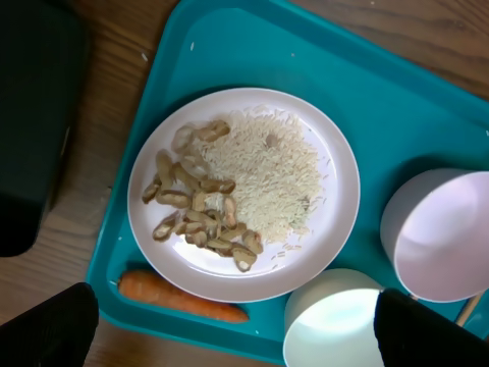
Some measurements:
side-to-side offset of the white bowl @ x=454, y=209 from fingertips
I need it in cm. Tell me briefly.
20.1 centimetres right or so.

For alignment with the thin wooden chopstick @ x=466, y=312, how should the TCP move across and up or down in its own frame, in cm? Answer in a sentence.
The offset is 24.7 centimetres right and 20.8 centimetres down.

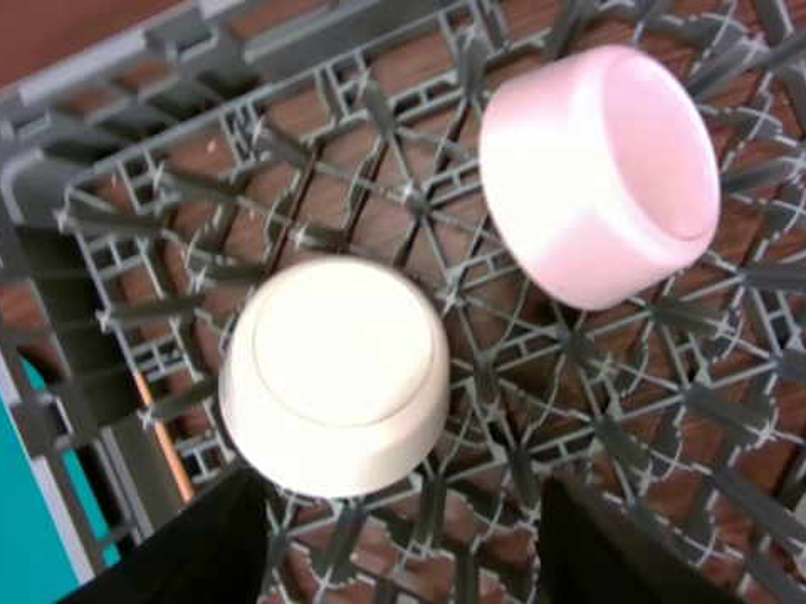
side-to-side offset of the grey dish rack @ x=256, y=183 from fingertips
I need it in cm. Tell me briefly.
9.2 centimetres left or so.

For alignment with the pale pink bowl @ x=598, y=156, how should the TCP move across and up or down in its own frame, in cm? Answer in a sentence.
The offset is 7.2 centimetres right and 3.6 centimetres up.

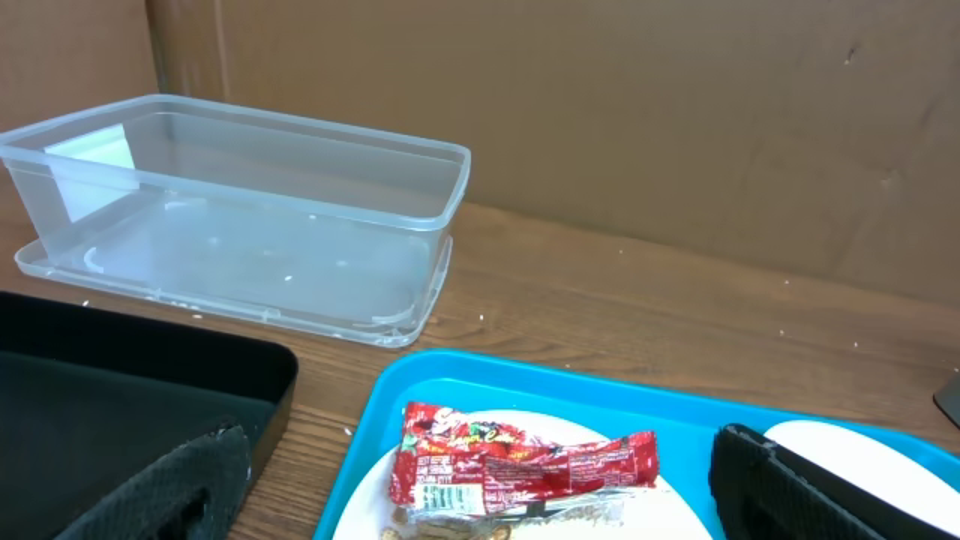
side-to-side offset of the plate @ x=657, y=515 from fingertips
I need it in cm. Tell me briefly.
9.4 centimetres right or so.

